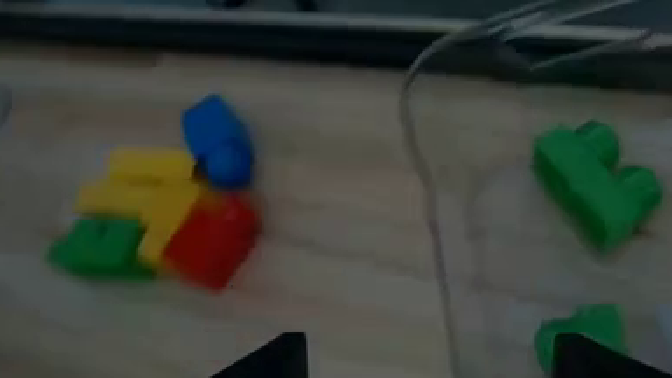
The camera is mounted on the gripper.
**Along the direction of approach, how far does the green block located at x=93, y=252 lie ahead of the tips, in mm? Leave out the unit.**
254

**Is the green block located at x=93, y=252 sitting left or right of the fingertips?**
left

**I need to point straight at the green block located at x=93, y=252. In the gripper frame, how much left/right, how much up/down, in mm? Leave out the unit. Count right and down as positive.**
[-200, 71]

